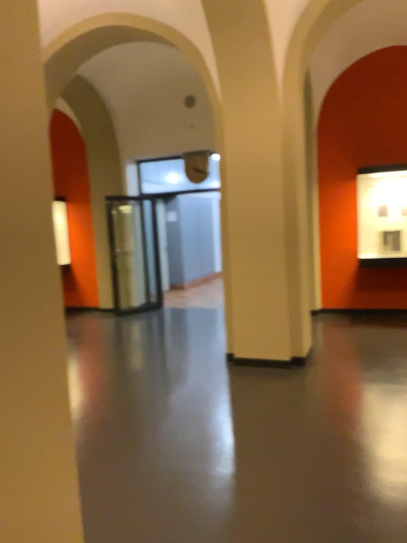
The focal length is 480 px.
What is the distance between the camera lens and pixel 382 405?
12.0 ft

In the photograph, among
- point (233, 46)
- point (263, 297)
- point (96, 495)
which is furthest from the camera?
point (263, 297)

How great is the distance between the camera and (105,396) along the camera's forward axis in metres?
4.24

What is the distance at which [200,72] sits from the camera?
450 cm

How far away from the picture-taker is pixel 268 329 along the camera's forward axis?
475cm

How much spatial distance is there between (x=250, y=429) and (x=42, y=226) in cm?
274

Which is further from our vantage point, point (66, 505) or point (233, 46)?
point (233, 46)

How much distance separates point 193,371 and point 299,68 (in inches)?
121

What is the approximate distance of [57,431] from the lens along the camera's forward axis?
3.44 feet

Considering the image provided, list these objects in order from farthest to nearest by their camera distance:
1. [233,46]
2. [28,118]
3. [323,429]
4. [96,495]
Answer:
[233,46] → [323,429] → [96,495] → [28,118]

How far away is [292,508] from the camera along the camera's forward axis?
2.45 meters

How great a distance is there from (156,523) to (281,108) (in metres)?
3.64

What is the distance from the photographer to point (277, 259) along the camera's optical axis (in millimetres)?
4678

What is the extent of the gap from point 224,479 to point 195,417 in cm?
88

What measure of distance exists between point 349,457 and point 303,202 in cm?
242

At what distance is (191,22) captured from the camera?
4299 mm

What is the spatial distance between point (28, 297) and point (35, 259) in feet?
0.26

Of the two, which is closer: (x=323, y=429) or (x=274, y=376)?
(x=323, y=429)

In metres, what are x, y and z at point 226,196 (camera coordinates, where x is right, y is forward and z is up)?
(0.23, 4.68, 0.74)

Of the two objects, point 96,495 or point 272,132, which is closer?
point 96,495

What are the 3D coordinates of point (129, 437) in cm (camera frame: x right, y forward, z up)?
(-51, 334, -116)

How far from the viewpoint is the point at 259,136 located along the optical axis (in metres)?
4.50

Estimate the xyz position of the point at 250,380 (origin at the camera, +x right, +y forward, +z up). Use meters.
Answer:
(0.43, 4.37, -1.00)
